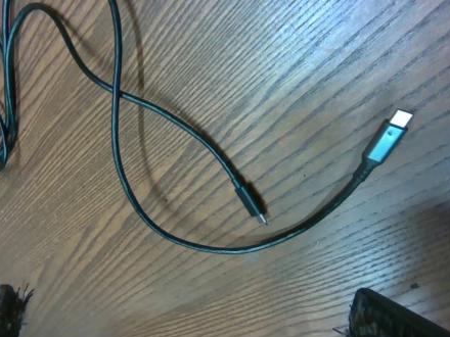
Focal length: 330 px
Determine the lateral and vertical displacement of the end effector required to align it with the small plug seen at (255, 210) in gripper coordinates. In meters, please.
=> 0.04 meters right; 0.04 meters down.
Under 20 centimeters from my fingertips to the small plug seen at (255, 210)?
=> Yes.
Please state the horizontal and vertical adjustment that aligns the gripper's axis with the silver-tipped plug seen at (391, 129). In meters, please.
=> 0.10 meters right; 0.03 meters up.
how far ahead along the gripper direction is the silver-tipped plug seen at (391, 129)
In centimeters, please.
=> 9 centimeters.
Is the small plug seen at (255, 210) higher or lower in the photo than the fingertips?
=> Higher.
